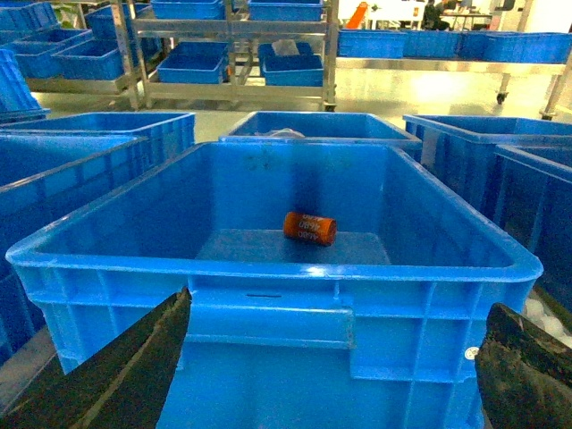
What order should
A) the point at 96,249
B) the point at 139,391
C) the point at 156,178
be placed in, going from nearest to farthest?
the point at 139,391
the point at 96,249
the point at 156,178

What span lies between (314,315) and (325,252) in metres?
0.376

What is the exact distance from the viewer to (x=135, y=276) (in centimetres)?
20.9

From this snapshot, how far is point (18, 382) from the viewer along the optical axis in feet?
1.002

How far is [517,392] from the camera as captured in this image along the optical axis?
0.267ft

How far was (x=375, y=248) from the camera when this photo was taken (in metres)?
0.577

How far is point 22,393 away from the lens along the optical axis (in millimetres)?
298

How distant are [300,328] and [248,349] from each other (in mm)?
46

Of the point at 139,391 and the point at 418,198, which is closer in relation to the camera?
the point at 139,391

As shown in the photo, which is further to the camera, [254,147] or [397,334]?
[254,147]

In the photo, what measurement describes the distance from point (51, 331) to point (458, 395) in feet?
0.899

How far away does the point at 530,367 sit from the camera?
7.9 cm

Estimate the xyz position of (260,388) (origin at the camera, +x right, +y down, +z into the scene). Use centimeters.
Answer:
(-2.1, 11.1, 23.9)

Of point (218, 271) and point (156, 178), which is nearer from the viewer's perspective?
point (218, 271)

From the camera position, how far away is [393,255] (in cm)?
51.4

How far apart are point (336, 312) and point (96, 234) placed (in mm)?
213

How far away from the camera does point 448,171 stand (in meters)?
0.753

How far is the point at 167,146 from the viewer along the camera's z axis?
0.831 meters

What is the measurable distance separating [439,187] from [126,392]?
33.9 cm

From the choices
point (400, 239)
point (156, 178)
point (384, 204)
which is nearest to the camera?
point (156, 178)

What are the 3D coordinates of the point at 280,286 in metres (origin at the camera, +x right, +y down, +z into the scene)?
(-0.007, 0.037, 0.205)

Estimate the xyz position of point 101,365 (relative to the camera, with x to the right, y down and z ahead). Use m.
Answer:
(-0.039, 0.029, 0.072)
